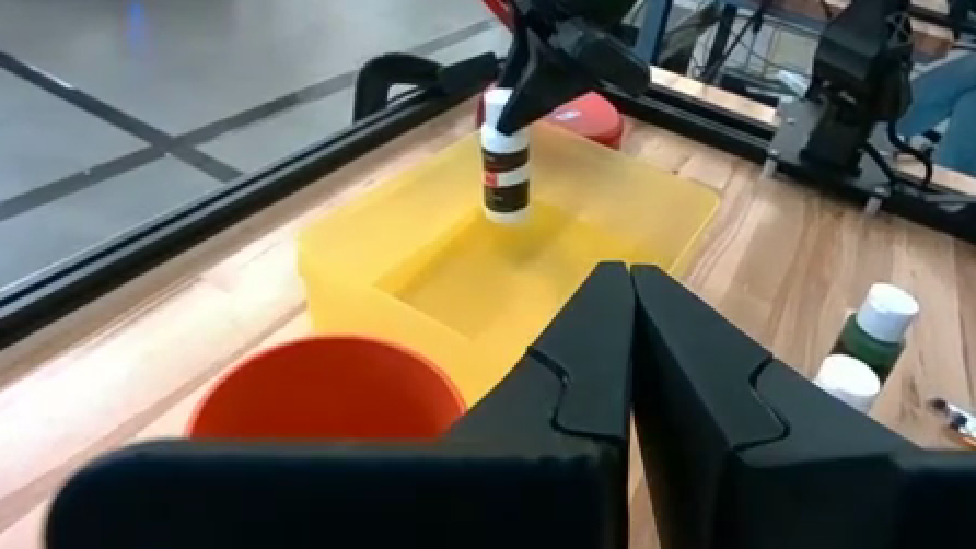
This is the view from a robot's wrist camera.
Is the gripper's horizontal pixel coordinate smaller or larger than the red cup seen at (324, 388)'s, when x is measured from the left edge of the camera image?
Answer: Larger.
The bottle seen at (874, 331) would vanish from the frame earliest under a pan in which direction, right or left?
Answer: Left.
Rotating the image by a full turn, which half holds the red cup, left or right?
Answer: Left.
